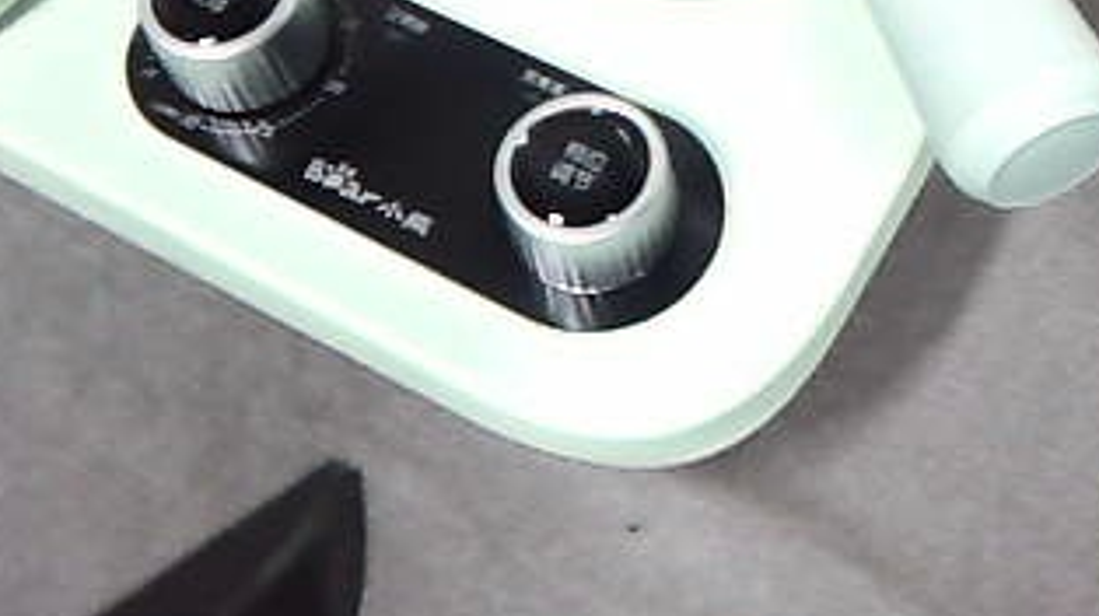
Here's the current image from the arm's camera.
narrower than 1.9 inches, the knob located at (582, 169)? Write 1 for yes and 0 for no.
1

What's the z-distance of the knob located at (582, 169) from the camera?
about 11.5 inches

